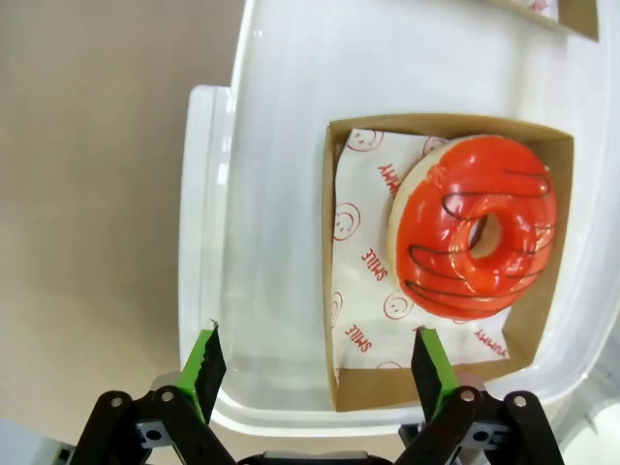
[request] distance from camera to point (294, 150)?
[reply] 15.5cm
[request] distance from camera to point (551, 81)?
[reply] 15.9cm
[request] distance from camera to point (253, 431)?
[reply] 17.8cm
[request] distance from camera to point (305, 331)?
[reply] 18.4cm
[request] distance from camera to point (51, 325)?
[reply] 17.7cm
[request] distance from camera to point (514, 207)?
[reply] 13.9cm
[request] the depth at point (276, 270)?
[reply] 17.2cm
